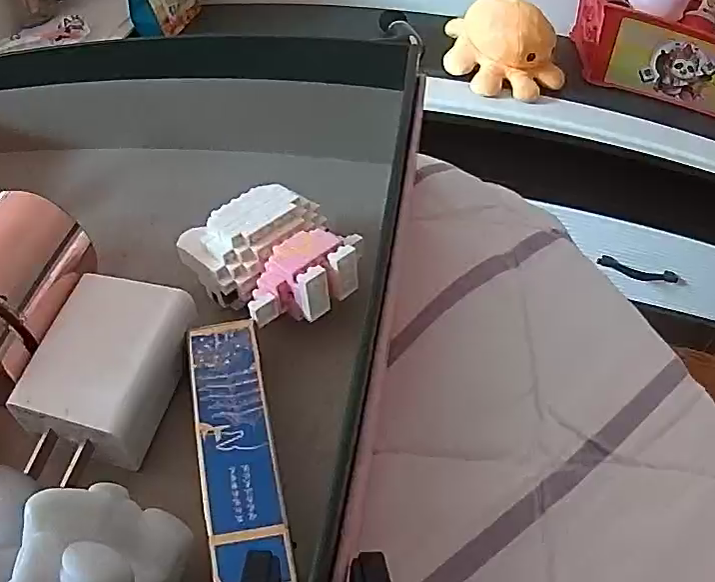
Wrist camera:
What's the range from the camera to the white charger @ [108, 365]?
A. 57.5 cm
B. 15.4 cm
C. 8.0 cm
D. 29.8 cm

B

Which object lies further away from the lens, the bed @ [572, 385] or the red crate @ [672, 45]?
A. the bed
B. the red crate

B

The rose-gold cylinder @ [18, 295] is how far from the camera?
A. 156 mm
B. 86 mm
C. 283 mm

A

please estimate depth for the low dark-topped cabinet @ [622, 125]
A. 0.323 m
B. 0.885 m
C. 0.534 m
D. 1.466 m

B

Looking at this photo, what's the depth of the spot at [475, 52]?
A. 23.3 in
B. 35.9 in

B

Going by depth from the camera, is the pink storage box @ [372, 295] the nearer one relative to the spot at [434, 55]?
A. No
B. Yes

B

